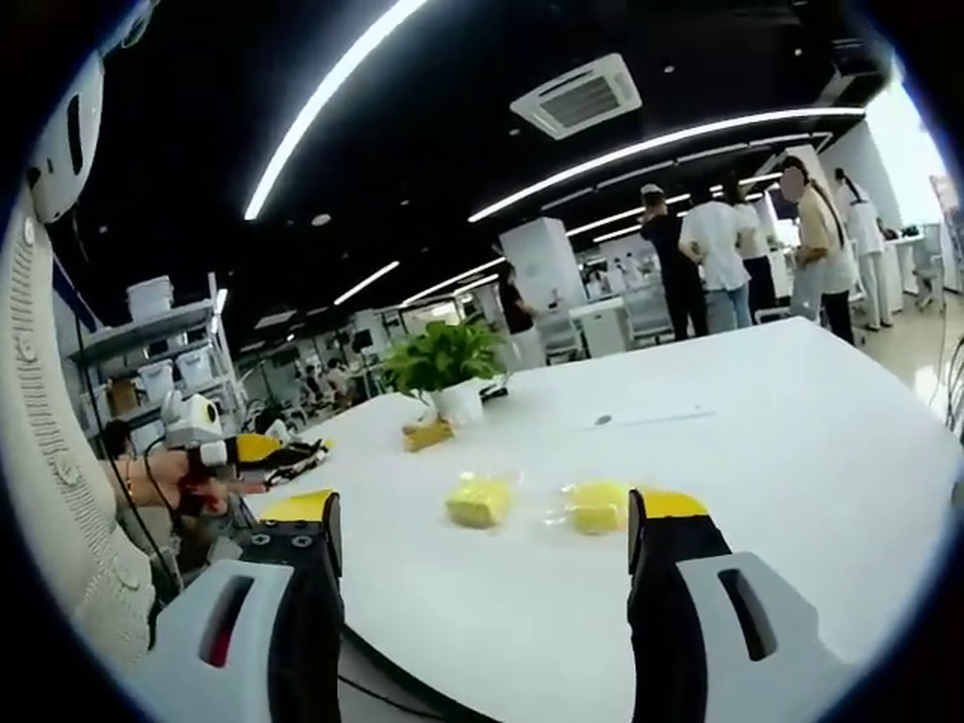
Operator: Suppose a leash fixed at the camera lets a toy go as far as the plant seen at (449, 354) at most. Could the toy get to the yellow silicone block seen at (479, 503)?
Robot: yes
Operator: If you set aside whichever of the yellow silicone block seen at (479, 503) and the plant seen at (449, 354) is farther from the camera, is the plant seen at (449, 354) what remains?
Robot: no
